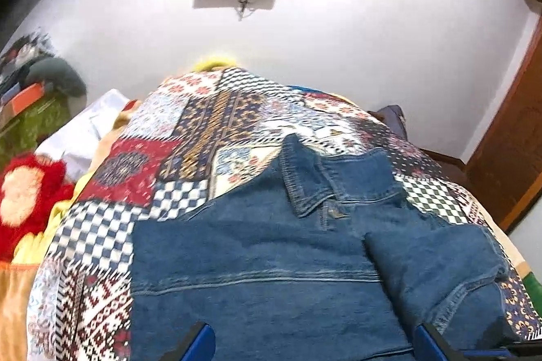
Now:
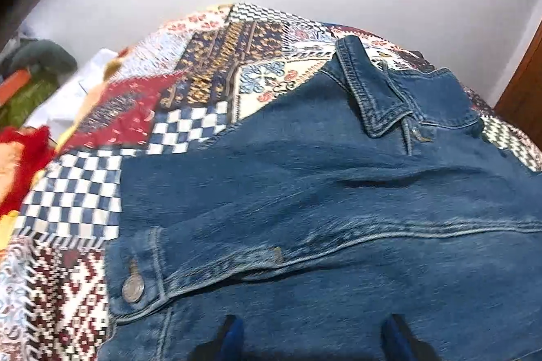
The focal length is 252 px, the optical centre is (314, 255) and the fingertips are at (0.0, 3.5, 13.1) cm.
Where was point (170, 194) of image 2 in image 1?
[166, 250]
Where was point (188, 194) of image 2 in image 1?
[178, 251]
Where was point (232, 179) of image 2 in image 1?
[206, 245]
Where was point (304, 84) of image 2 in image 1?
[259, 173]
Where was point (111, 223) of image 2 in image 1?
[123, 260]
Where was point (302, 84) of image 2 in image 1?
[258, 172]
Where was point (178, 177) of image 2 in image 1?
[171, 240]
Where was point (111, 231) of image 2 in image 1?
[123, 266]
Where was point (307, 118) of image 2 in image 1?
[257, 202]
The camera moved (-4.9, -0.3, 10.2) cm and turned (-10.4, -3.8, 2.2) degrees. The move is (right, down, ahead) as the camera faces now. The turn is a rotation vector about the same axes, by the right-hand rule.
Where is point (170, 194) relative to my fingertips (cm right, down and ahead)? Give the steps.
Match in image 1: (166, 250)
Lens distortion: too large to triangulate
Estimated depth ≈ 15.6 cm
Right of the camera ≈ -10.4 cm
Down from the camera ≈ -4.4 cm
From the fingertips = (right, down, depth) - fingertips = (-10.4, -4.4, 15.6) - (0.0, 3.5, 13.1) = (-10.4, -7.9, 2.5) cm
Between the fingers? no
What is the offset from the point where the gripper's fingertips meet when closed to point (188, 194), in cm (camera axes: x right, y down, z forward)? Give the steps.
Match in image 1: (178, 251)
Lens distortion: too large to triangulate
Estimated depth ≈ 15.8 cm
Right of the camera ≈ -8.9 cm
Down from the camera ≈ -4.3 cm
From the fingertips = (right, down, depth) - fingertips = (-8.9, -4.3, 15.8) - (0.0, 3.5, 13.1) = (-8.9, -7.8, 2.7) cm
Between the fingers? no
